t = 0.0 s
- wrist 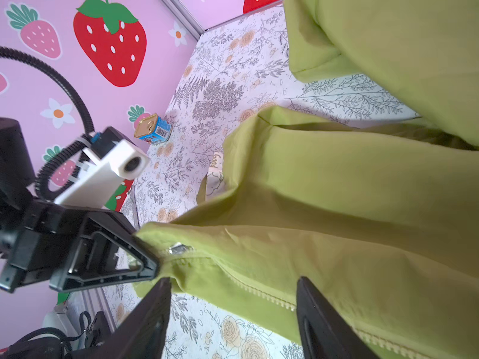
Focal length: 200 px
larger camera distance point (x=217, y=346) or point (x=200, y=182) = point (x=200, y=182)
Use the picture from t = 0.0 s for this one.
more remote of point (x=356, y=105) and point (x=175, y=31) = point (x=175, y=31)
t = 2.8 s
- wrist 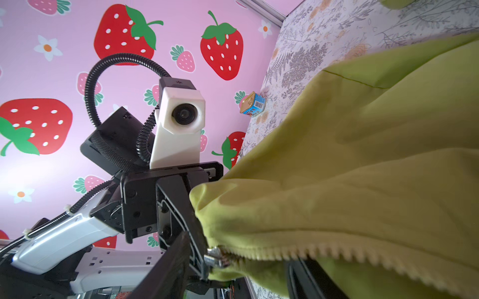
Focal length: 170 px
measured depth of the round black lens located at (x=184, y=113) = 14.3 centimetres
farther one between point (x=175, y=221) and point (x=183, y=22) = point (x=183, y=22)
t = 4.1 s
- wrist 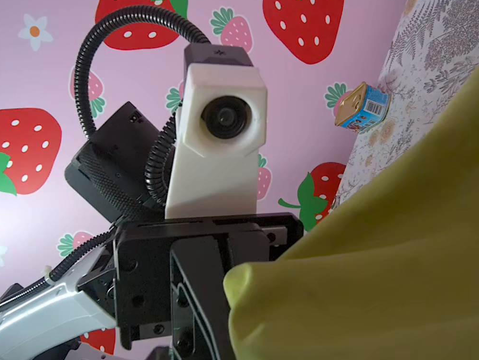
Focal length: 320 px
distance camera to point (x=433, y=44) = 45.2 centimetres
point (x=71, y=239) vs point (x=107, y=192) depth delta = 48.5 centimetres
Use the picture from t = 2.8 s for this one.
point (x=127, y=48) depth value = 55.6 centimetres
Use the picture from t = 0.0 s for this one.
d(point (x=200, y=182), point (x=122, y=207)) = 31.8 centimetres
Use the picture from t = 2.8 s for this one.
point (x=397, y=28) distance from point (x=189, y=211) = 35.1 centimetres
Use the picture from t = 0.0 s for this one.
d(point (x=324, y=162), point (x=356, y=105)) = 9.1 centimetres
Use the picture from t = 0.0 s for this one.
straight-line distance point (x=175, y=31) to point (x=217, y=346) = 75.1 centimetres
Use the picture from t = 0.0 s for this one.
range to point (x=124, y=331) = 6.3 centimetres
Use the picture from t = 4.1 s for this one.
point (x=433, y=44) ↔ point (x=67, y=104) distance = 66.5 centimetres
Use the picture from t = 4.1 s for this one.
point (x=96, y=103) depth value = 66.7 centimetres
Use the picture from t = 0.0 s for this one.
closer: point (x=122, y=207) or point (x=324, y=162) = point (x=324, y=162)
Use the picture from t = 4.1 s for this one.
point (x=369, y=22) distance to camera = 65.7 centimetres
